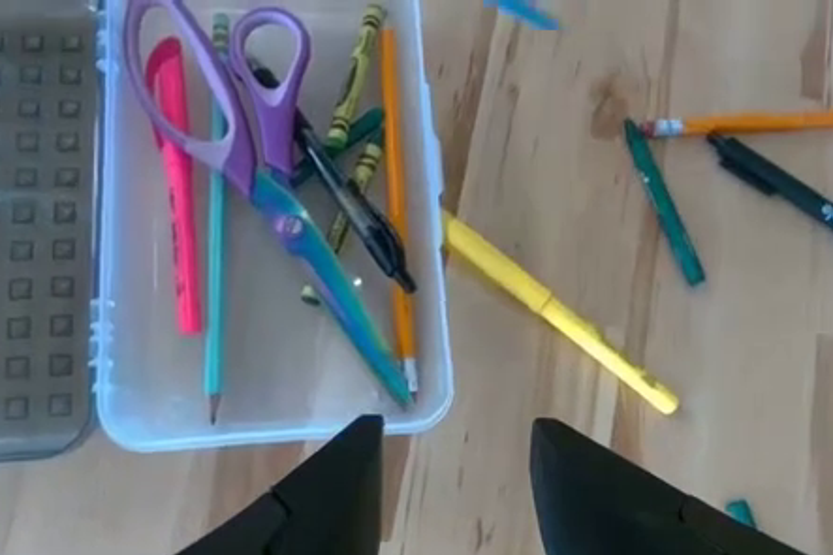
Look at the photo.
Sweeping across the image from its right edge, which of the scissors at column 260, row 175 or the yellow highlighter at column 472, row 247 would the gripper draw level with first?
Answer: the yellow highlighter
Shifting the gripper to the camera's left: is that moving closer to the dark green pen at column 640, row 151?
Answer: no
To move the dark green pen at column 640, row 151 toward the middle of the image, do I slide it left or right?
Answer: left
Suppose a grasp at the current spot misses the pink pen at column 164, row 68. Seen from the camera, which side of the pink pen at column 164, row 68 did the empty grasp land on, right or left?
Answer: right
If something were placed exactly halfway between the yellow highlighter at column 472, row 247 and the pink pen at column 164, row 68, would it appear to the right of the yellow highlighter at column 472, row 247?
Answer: no
